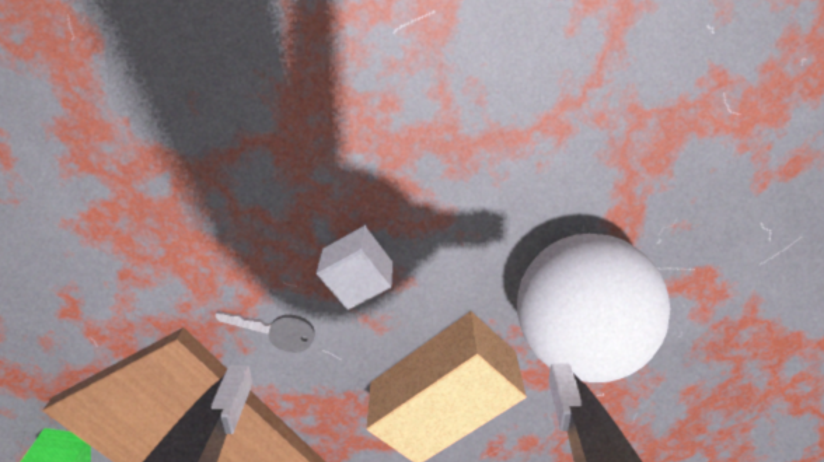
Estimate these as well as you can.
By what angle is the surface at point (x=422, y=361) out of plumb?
Approximately 0 deg.
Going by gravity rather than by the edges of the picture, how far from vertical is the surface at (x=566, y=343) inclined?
Approximately 55 deg.
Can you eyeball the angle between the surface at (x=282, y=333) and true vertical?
Approximately 90 deg.
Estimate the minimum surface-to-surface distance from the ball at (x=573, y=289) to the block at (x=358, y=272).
Approximately 2.4 inches.
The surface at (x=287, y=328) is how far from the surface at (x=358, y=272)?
Approximately 2.8 inches.
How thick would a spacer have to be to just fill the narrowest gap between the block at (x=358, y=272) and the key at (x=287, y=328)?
Approximately 1.4 inches.
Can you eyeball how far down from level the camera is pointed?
Approximately 61 deg.
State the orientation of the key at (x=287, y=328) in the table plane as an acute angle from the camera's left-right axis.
Approximately 11 deg.
